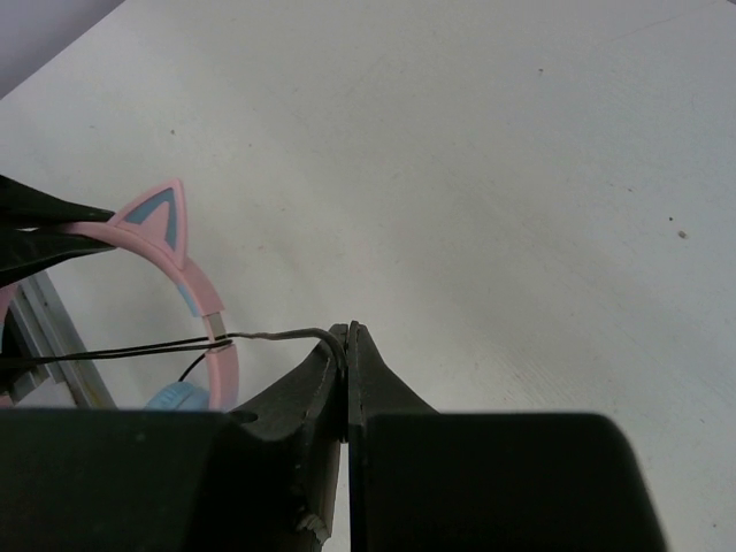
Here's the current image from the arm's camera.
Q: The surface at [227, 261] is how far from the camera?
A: Depth: 17.9 in.
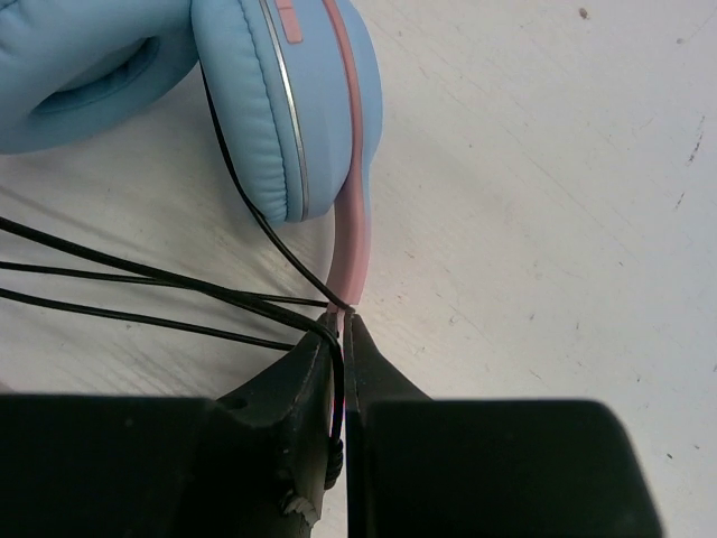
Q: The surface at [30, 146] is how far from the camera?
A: Depth: 5.6 in.
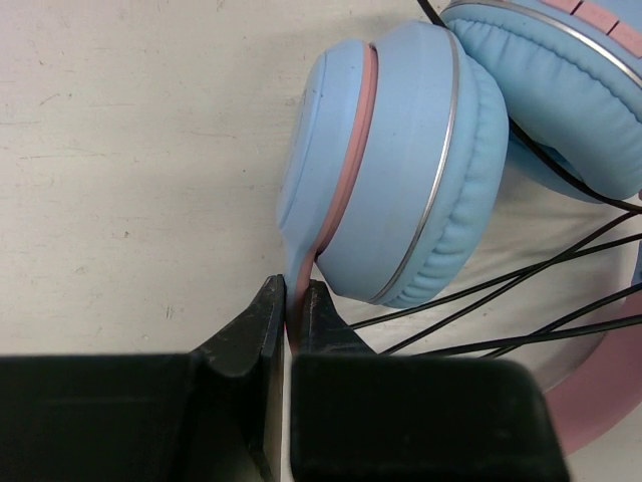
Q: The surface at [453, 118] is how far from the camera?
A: Depth: 3.8 in.
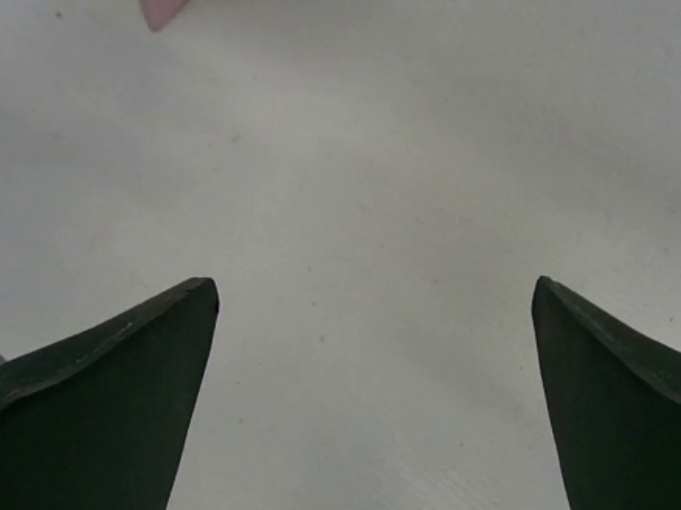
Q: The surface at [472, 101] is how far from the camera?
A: Depth: 14.6 in.
